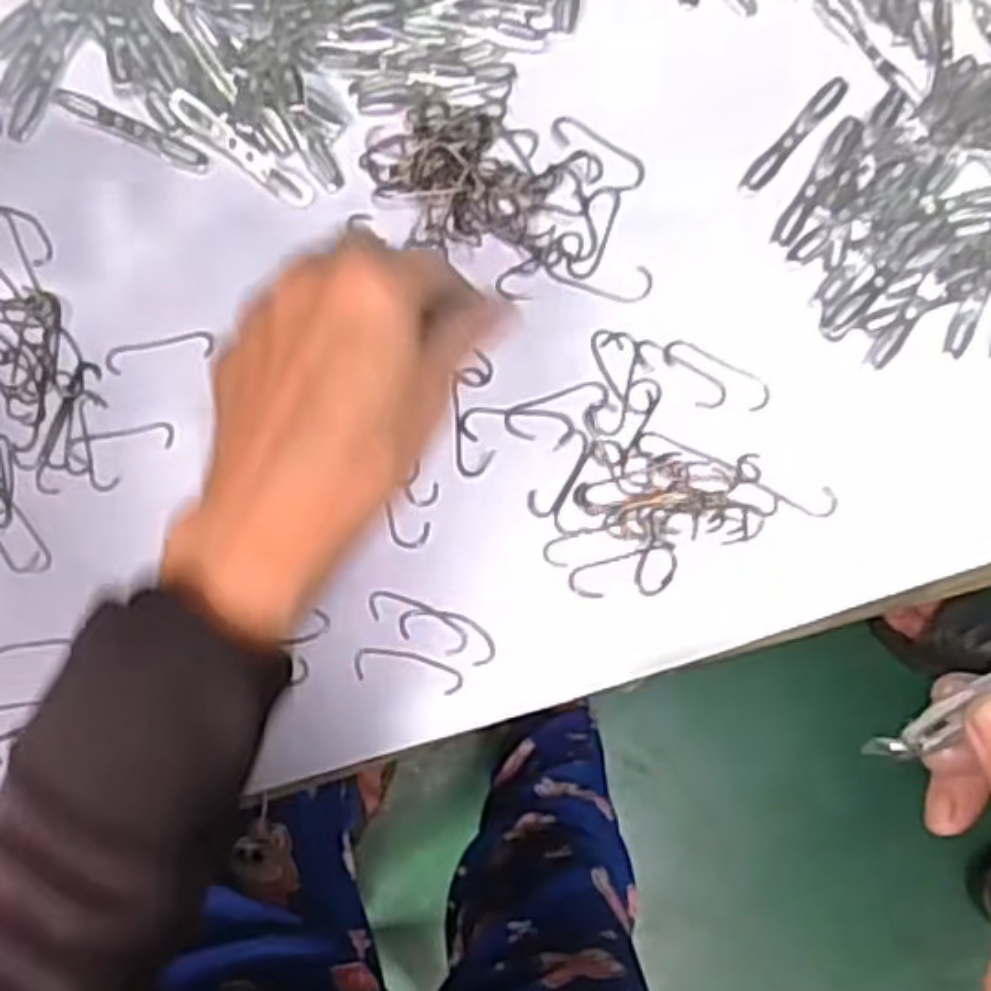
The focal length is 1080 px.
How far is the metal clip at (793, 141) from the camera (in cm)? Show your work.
Endpoints: (845, 80), (746, 189)
Real size: about 6.3 cm
Apparent size = sqrt((845 - 746)^2 + (189 - 80)^2) = 147 px
Distance = focal length * real size / apparent size = 1080 * 6.3 / 147 = 46.3 cm
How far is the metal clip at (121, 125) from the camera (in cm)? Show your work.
Endpoints: (53, 94), (208, 167)
Real size: about 7.1 cm
Apparent size = sqrt((208 - 53)^2 + (167 - 94)^2) = 171 px
Distance = focal length * real size / apparent size = 1080 * 7.1 / 171 = 44.8 cm
